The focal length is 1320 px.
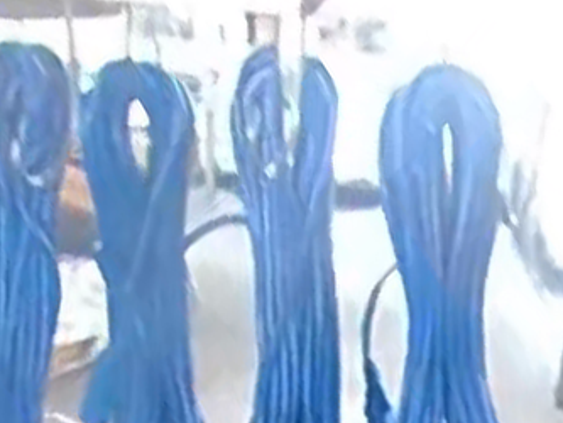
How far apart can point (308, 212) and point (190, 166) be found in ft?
0.318

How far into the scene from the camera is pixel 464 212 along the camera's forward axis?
92.3 cm

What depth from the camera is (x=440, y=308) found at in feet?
3.103

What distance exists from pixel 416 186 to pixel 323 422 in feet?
0.647

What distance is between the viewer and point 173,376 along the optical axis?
966 millimetres

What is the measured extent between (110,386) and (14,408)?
0.247 feet

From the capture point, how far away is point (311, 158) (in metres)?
0.938

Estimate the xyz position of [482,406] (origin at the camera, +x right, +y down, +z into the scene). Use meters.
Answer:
(0.141, 0.138, 0.919)

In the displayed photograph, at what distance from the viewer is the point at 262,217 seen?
3.032 ft

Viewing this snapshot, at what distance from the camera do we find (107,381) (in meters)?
0.973

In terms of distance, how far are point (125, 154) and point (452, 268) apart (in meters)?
0.241

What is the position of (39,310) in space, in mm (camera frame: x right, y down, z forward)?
(-175, 73, 994)

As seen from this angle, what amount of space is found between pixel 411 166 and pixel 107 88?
215 mm

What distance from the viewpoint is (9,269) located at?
0.974 meters

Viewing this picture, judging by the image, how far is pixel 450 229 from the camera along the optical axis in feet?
3.015

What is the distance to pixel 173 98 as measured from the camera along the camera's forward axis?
94.2 centimetres

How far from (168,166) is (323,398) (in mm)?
202

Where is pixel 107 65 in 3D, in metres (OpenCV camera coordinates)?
(-0.116, -0.099, 0.928)
